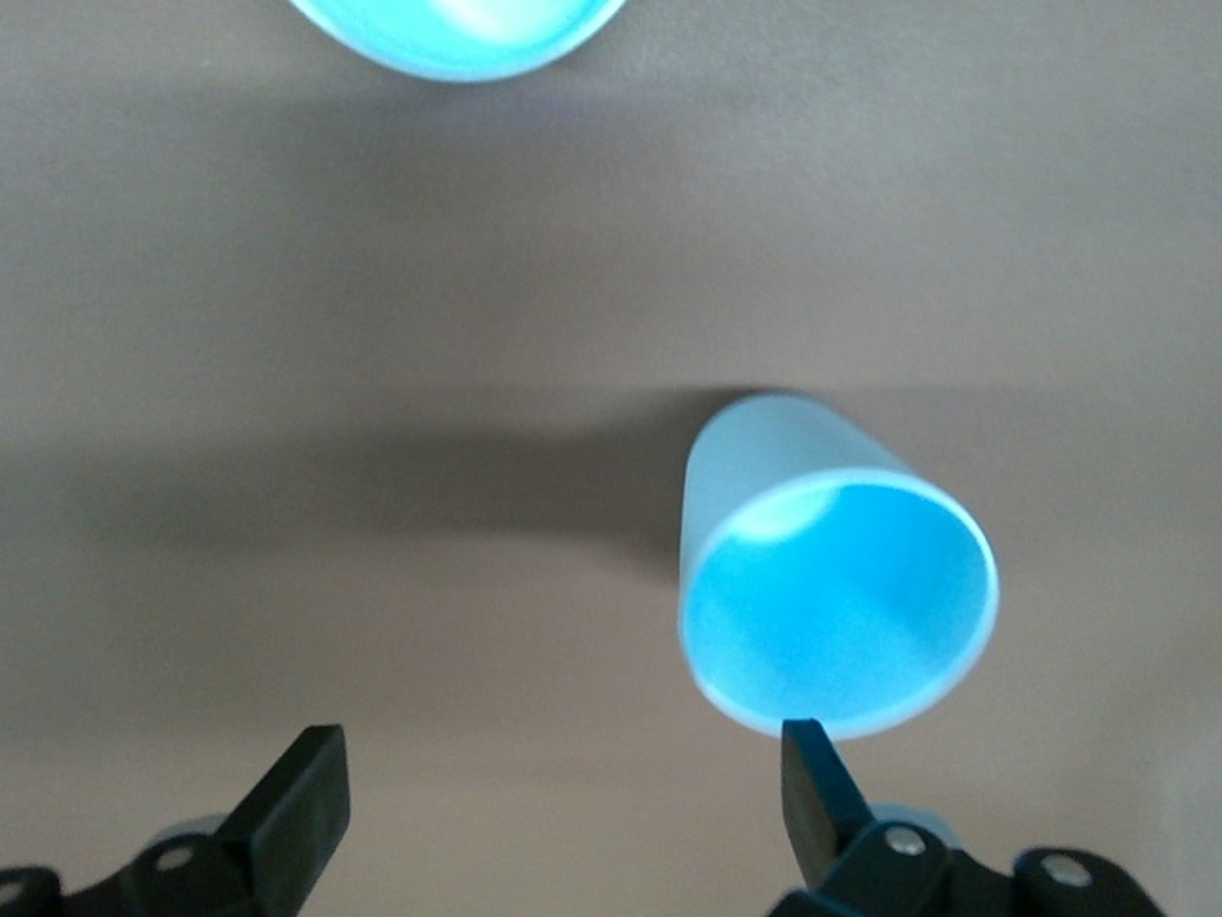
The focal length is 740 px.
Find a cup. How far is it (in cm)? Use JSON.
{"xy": [837, 577], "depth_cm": 24.1}
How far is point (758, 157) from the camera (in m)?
0.216
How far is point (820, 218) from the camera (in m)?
0.223
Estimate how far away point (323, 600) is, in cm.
28.0
